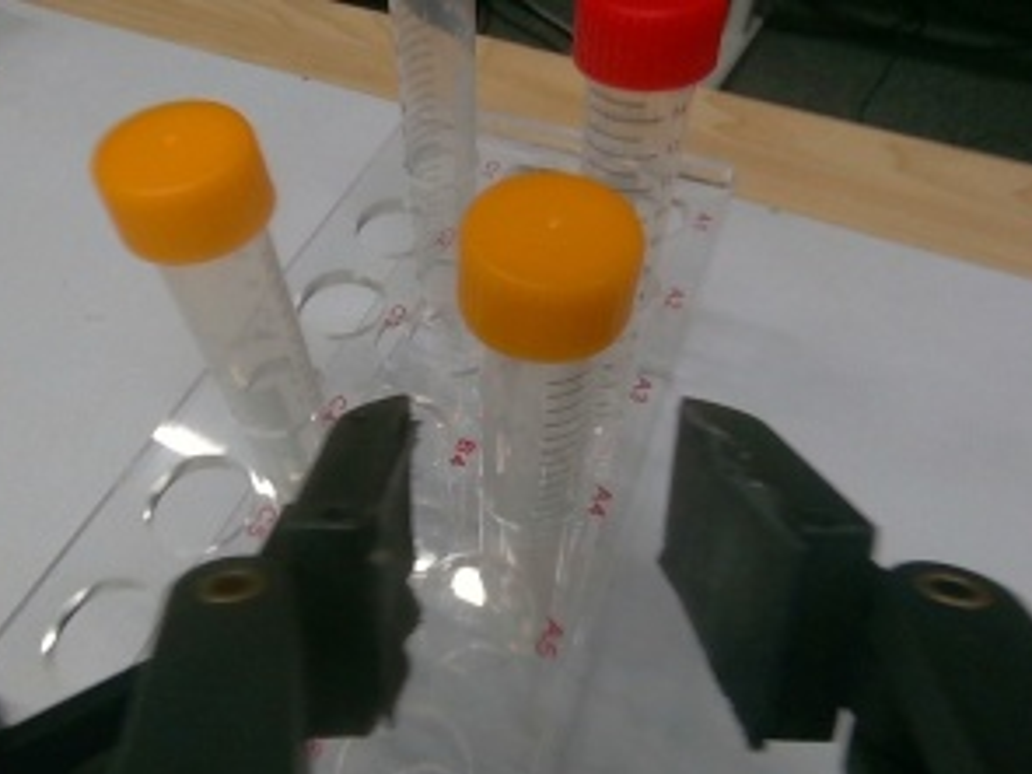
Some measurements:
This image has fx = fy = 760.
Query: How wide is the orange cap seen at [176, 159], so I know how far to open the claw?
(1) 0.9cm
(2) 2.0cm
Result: 2
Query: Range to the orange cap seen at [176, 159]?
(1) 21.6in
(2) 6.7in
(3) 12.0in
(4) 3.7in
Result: 4
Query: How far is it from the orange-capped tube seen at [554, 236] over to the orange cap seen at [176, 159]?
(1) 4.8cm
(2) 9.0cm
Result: 1
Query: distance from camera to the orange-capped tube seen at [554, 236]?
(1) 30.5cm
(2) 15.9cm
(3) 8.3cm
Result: 3
